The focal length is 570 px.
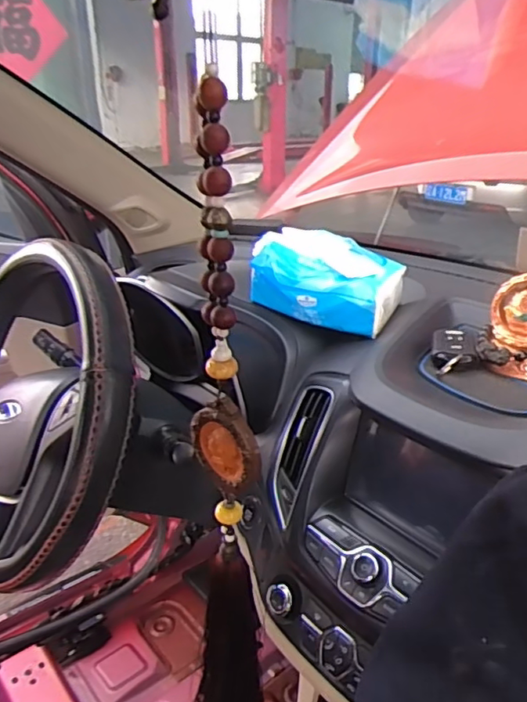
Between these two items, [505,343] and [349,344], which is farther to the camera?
[349,344]

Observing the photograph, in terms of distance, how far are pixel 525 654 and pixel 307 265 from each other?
0.50 m

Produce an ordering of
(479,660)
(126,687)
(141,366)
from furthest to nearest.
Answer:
(126,687)
(141,366)
(479,660)

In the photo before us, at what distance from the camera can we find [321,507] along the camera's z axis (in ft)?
1.83

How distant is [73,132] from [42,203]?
31.4 cm

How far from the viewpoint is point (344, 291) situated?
0.61 metres

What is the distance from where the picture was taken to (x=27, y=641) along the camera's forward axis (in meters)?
1.11

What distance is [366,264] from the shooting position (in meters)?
0.64

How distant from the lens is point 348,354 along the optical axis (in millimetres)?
615

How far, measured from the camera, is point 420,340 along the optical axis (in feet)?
1.96

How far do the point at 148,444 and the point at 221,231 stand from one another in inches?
16.86

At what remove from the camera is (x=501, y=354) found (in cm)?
52.0

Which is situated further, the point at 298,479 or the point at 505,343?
the point at 298,479

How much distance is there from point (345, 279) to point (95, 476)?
320mm

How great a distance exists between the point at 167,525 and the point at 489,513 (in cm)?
123.7

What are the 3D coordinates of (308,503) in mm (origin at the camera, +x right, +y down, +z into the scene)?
(46, 153, 556)

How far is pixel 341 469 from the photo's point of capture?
0.55 meters

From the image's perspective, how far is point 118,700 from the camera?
1100 mm

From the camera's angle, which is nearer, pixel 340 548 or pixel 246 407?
pixel 340 548

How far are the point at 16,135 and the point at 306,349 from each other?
0.50 m

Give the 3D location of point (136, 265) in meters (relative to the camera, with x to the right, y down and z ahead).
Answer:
(-0.235, -0.155, 1.103)

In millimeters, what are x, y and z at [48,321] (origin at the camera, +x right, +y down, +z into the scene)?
(-403, -52, 1110)

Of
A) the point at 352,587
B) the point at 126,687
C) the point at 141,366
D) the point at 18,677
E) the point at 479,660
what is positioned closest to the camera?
the point at 479,660
